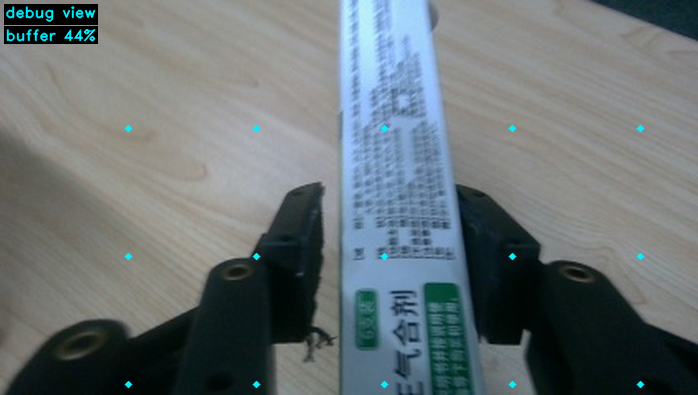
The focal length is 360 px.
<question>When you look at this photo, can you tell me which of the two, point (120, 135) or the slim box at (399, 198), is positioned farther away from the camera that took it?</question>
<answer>Point (120, 135)</answer>
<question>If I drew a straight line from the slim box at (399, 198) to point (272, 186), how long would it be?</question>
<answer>Roughly 115 mm</answer>
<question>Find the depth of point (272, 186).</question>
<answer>Roughly 188 mm</answer>
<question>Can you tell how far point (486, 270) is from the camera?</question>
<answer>Roughly 76 mm</answer>
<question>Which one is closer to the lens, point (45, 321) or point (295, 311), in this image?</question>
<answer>Point (295, 311)</answer>
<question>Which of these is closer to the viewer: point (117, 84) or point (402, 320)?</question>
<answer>Point (402, 320)</answer>
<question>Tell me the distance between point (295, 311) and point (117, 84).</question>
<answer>Roughly 211 mm</answer>
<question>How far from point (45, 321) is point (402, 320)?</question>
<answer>Roughly 174 mm</answer>
